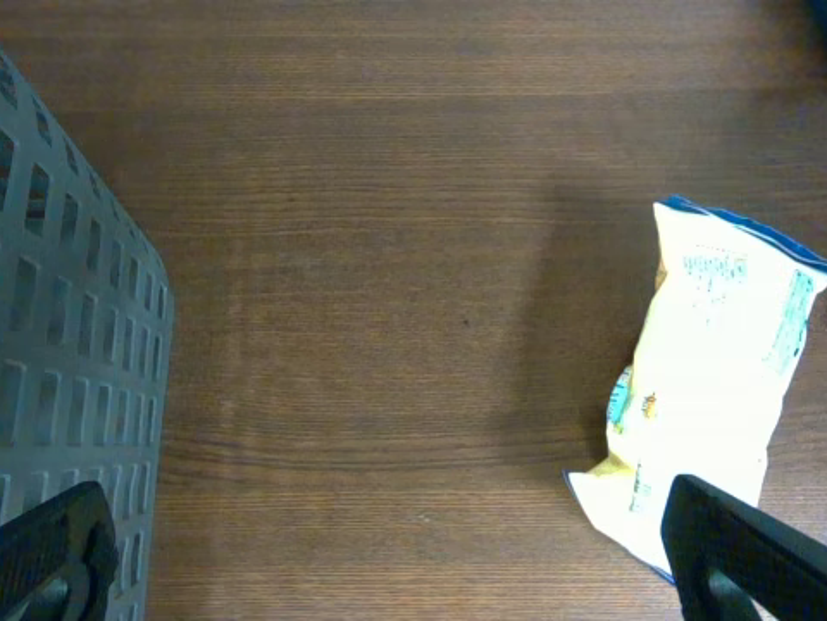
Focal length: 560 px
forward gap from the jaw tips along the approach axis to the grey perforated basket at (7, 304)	9.6 cm
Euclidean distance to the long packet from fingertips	27.6 cm
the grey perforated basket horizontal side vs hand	left
